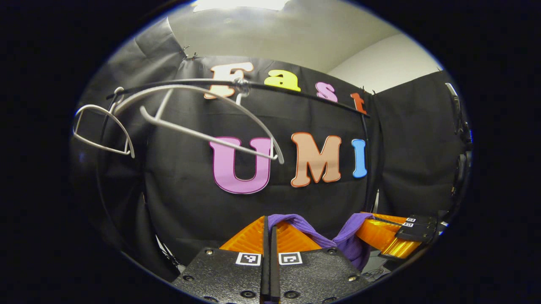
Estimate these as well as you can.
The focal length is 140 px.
Q1. How far away from the viewer does pixel column 257, row 172 sit?
A1. 56.5 cm

Q2. What's the z-distance of pixel column 209, row 123 from the camera?
A2. 55.7 cm

Q3. Looking at this photo, is pixel column 265, row 146 or pixel column 245, row 235 farther from where the picture was taken?
A3. pixel column 265, row 146

Q4. Depth reading at pixel column 175, row 136?
A4. 49.3 cm

Q5. Distance from pixel column 205, row 133 to pixel column 175, row 136?
A5. 14.7 cm

